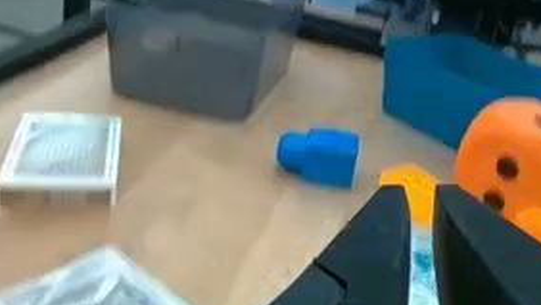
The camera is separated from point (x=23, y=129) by 43.9 centimetres.
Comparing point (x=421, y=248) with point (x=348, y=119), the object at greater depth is point (x=348, y=119).
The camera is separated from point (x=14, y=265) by 34.9 centimetres.
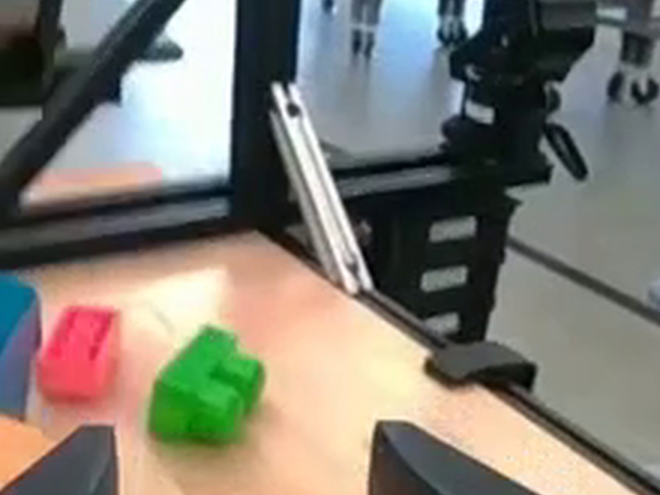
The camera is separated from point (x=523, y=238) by 306.2 centimetres.
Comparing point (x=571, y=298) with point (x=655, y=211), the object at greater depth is point (x=655, y=211).
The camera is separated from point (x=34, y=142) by 58.5 centimetres.
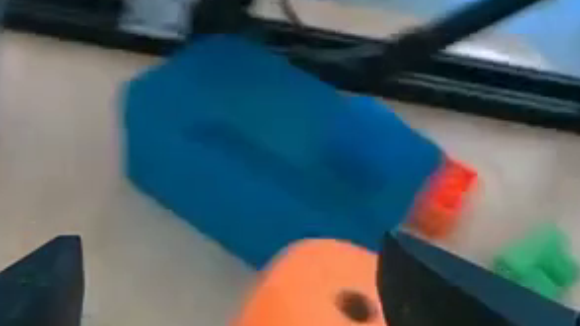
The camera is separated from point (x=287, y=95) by 47.0 centimetres.
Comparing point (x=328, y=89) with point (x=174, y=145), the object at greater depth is point (x=328, y=89).
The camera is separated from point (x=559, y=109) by 62.7 centimetres.
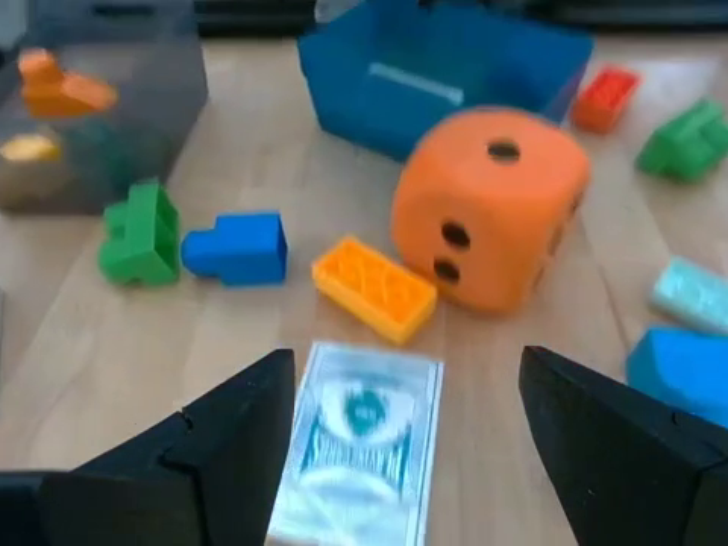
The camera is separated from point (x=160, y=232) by 28.8 centimetres.
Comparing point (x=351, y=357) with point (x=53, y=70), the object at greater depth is point (x=53, y=70).
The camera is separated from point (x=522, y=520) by 20.7 centimetres.
